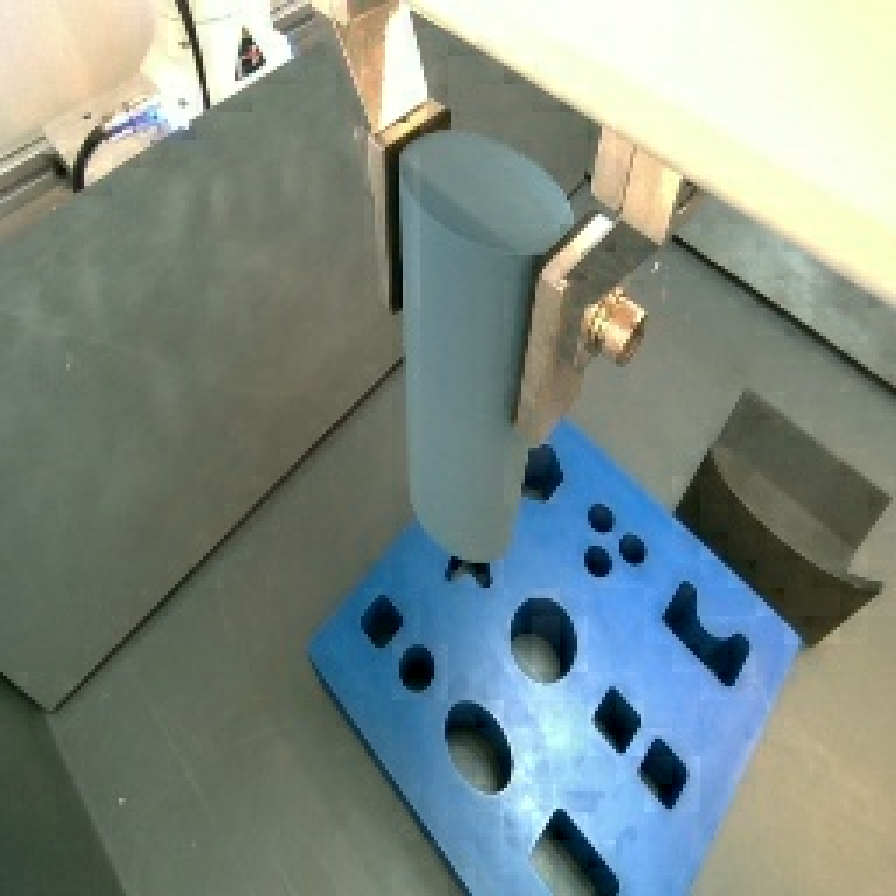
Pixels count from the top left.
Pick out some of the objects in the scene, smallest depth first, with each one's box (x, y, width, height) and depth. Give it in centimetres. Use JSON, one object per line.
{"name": "blue board with holes", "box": [308, 424, 490, 472], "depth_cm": 33.6}
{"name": "dark gray curved block", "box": [676, 392, 213, 252], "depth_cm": 40.0}

